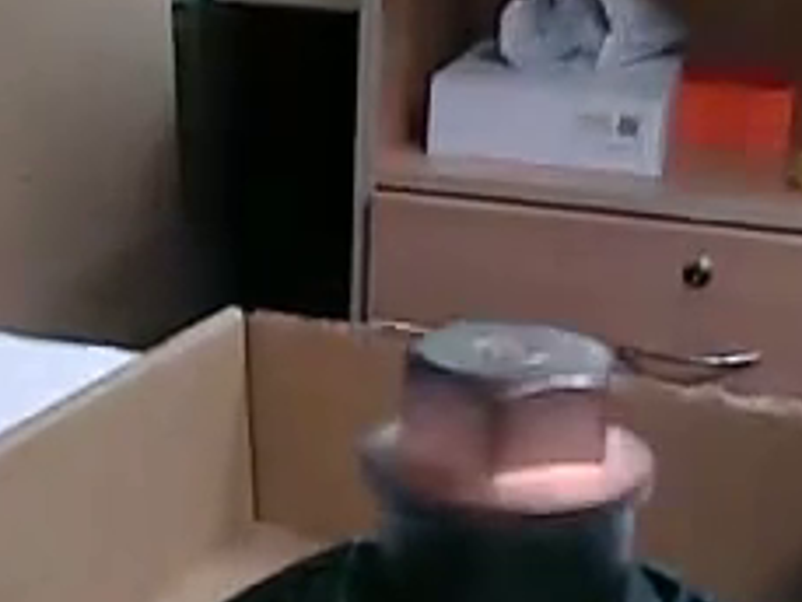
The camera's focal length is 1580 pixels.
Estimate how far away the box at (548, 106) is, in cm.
99.9
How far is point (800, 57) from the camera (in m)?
1.130
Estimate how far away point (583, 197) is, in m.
0.947
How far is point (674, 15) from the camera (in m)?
1.136
